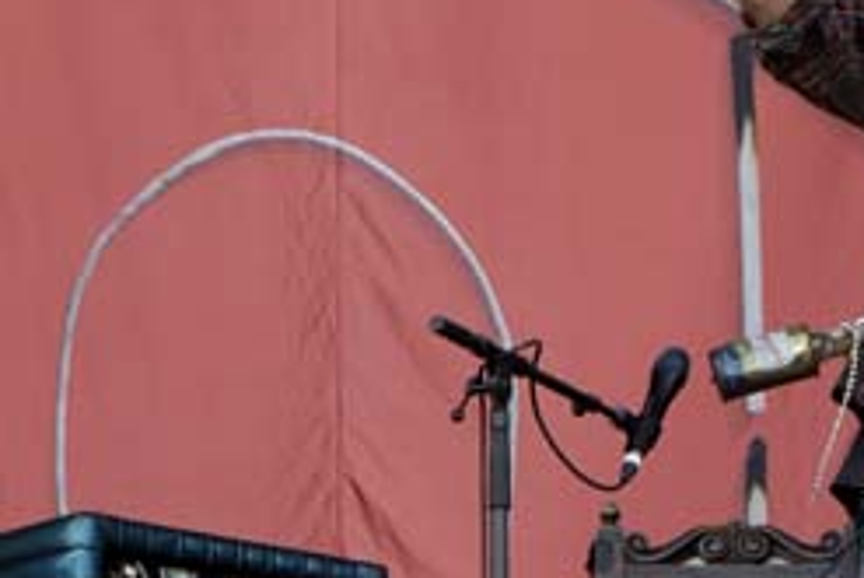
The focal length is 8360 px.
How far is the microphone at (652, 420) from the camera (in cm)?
879.7
